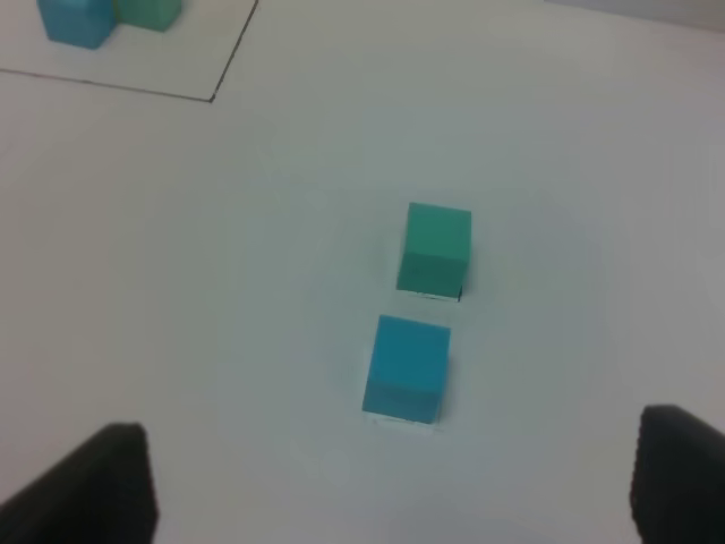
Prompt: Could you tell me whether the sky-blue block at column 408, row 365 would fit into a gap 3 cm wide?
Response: No.

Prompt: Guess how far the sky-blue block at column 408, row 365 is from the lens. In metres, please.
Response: About 0.360 m.

